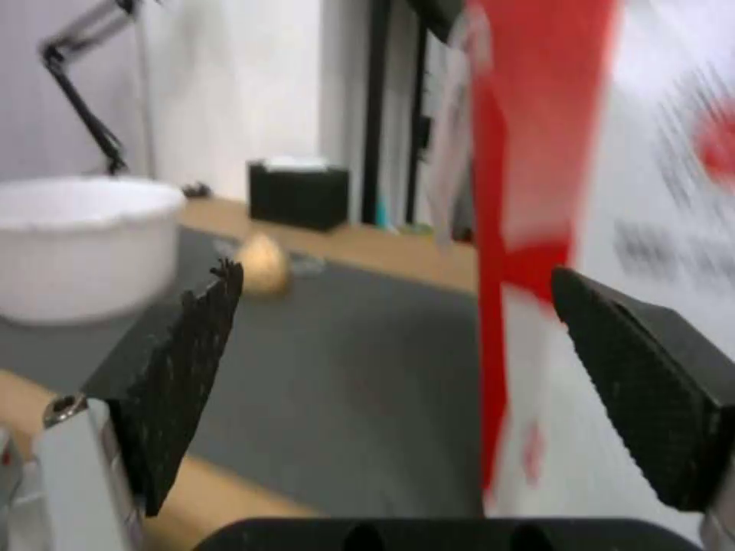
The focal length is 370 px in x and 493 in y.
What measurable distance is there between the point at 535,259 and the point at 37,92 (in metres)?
1.44

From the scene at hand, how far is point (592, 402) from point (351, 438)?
0.20 m

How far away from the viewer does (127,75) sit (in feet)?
3.29

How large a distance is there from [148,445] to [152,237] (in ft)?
1.47

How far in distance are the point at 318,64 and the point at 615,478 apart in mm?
864

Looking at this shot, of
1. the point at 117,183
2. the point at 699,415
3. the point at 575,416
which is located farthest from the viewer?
the point at 117,183

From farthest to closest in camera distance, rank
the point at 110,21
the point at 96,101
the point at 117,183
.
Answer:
1. the point at 96,101
2. the point at 110,21
3. the point at 117,183

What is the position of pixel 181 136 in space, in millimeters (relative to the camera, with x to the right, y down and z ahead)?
(-526, -291, 1032)

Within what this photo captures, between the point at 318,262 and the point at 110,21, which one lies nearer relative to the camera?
the point at 318,262

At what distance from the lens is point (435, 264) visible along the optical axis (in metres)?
0.70

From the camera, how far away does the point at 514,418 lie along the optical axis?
20.4cm

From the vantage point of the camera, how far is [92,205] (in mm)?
560

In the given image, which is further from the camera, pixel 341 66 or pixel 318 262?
pixel 341 66

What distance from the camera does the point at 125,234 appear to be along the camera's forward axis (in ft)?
1.40

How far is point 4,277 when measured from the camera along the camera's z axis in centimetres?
41.4

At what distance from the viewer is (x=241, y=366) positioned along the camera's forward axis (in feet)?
1.31

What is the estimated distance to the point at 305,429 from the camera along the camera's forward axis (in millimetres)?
330

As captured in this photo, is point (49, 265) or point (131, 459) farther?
point (49, 265)

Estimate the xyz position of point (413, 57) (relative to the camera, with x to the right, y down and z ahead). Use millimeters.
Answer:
(166, -625, 1421)

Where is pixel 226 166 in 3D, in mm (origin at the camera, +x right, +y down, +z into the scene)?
(-391, -222, 1006)

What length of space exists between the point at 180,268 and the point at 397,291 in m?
0.35

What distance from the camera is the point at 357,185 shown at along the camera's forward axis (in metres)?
1.18

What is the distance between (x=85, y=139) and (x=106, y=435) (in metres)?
1.36
